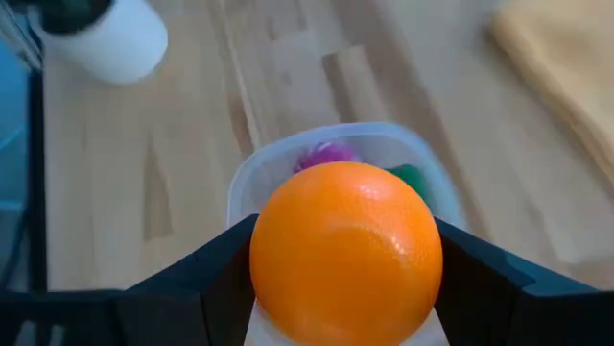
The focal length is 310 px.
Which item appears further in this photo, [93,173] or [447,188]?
[93,173]

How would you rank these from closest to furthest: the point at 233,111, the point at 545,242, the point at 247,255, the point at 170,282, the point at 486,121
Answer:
the point at 170,282, the point at 247,255, the point at 545,242, the point at 486,121, the point at 233,111

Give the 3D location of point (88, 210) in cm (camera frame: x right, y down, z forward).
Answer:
(-23.8, 3.8, 33.4)

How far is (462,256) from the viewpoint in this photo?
76mm

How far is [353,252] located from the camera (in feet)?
0.24

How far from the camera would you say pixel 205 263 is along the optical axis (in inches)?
2.76

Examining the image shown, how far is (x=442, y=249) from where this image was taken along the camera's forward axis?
8.4 cm

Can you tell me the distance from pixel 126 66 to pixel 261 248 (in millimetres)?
353

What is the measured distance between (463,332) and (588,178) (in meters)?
0.29

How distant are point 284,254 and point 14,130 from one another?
1.567 ft

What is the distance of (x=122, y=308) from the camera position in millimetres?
38

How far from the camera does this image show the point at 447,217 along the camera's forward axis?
27.8 centimetres

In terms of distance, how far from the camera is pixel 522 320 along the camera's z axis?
58 mm

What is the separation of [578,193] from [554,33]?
154mm

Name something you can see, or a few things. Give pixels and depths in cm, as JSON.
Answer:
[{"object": "toy orange", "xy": [345, 252], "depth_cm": 7.2}]

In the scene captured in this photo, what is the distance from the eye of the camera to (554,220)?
0.873 ft

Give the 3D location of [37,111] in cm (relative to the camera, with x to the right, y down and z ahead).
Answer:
(-33.9, -8.0, 38.6)

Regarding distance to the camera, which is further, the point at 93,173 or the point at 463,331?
the point at 93,173
